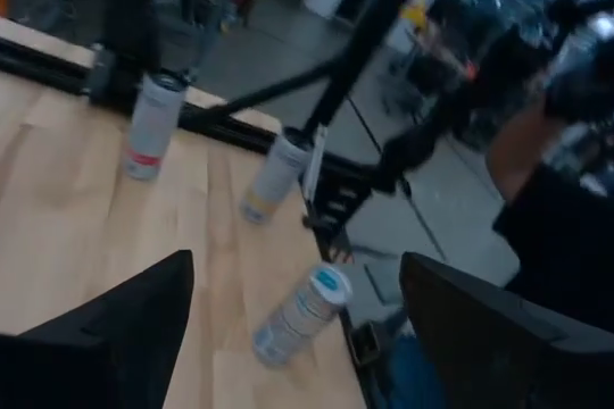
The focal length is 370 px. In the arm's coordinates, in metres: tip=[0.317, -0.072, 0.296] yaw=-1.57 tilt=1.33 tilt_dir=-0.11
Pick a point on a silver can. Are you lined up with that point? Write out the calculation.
Silver can: pixel (289, 153)
Going straight down, the gripper lands: below the image
Error right in the image ≈ 0.075 m
Error up in the image ≈ 0.387 m
Image right, in the arm's axes = (cos(yaw), sin(yaw)) = (cos(-1.57), sin(-1.57)) = (0.001, -1.000)
Image up, in the arm's axes = (-sin(yaw), cos(yaw)) = (1.000, 0.001)
Move = error right × image right + error up × image up = 0.075 × (0.001, -1.000) + 0.387 × (1.000, 0.001) = (0.387, -0.075) m
Target = tip + move = (0.317, -0.072) + (0.387, -0.075) = (0.704, -0.147) m
Length of the move = √(0.387² + (-0.075)²) = 0.394 m
Lined up (within 0.02 m)? 0.394 ≥ 0.02, so no
